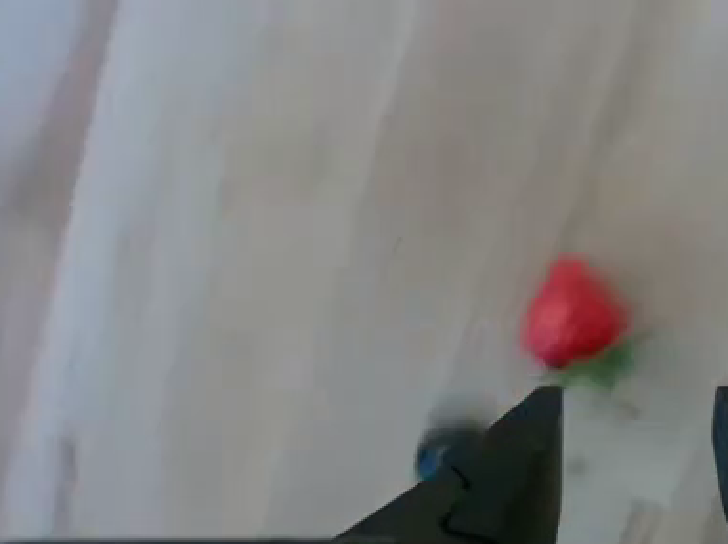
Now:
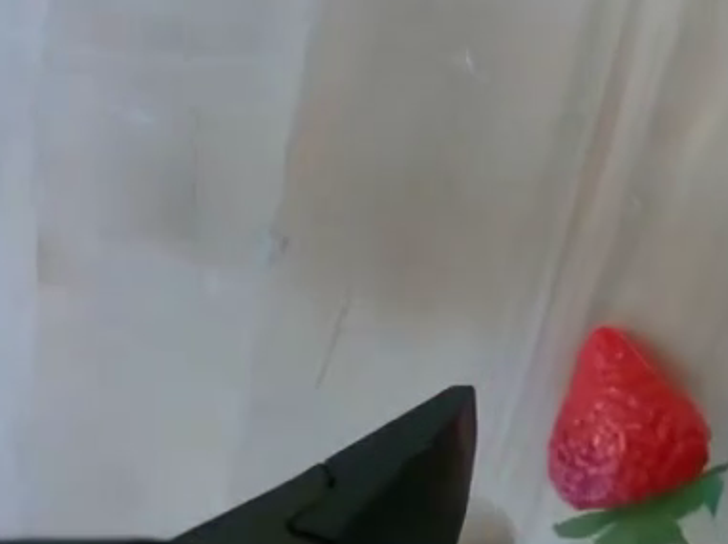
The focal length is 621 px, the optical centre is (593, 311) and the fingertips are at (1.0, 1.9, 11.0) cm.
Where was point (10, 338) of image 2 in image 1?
[192, 247]
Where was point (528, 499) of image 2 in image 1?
[504, 361]
